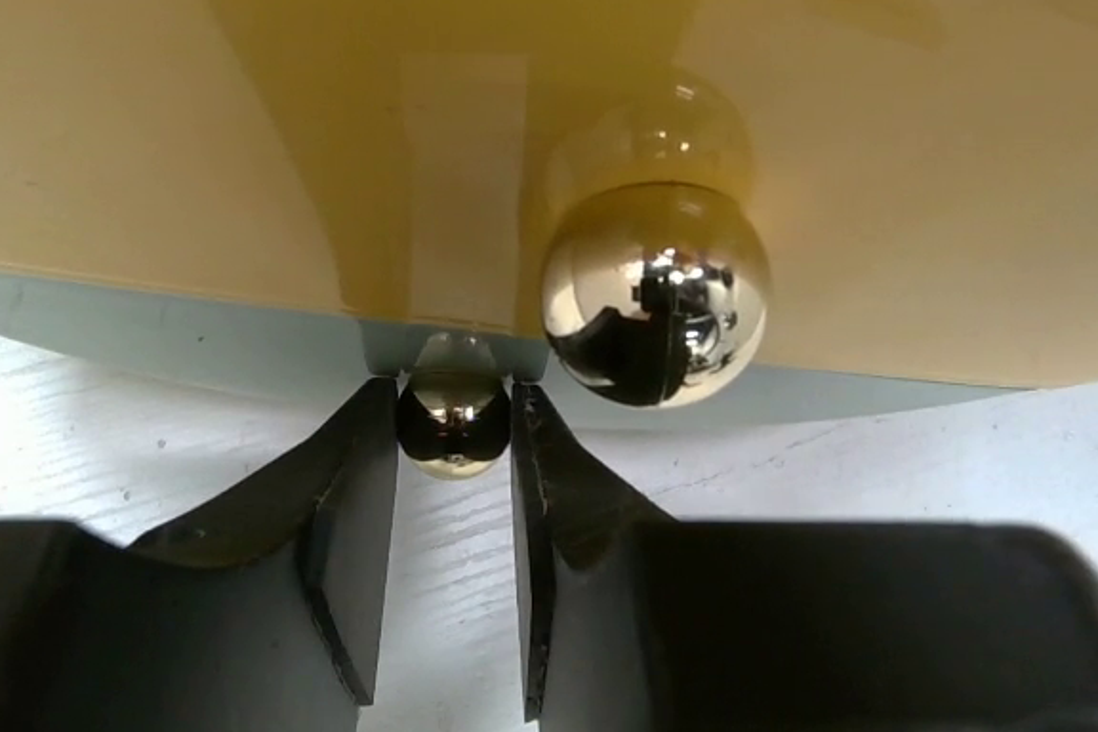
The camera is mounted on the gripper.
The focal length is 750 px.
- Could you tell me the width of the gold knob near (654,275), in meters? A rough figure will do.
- ~0.02 meters
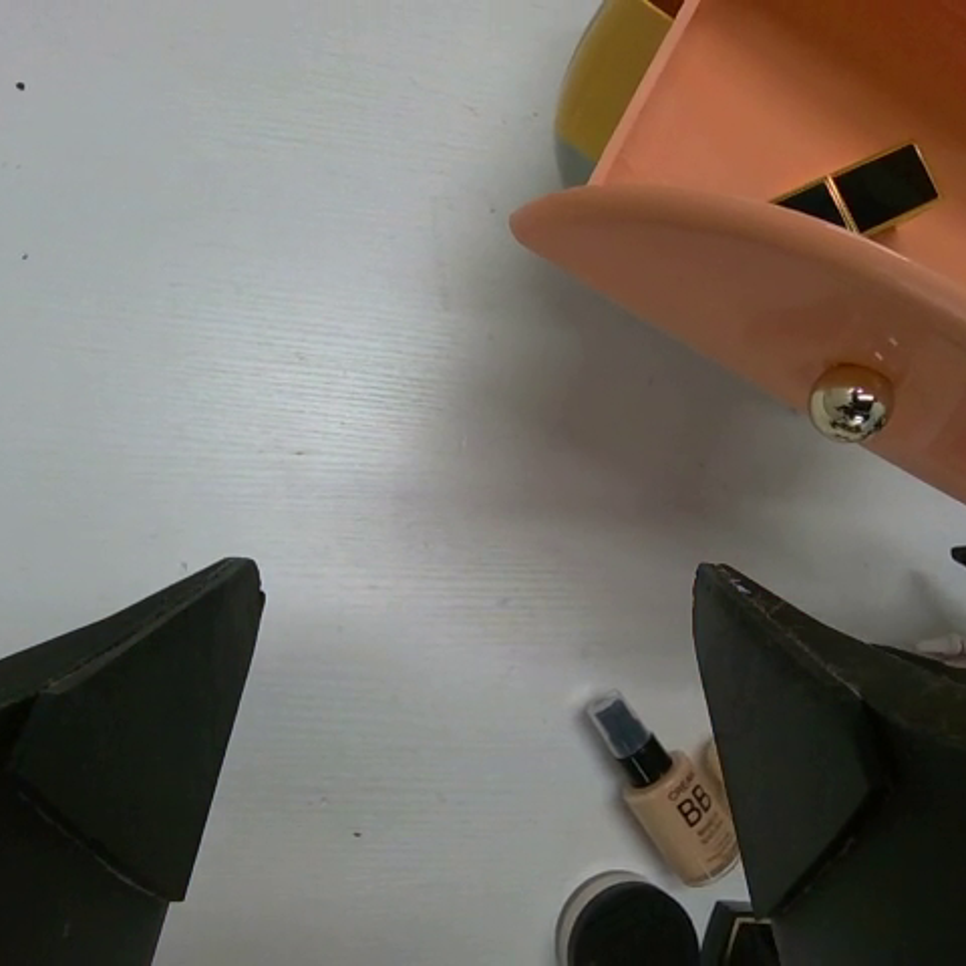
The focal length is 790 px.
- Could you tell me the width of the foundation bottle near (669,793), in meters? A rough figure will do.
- ~0.04 meters
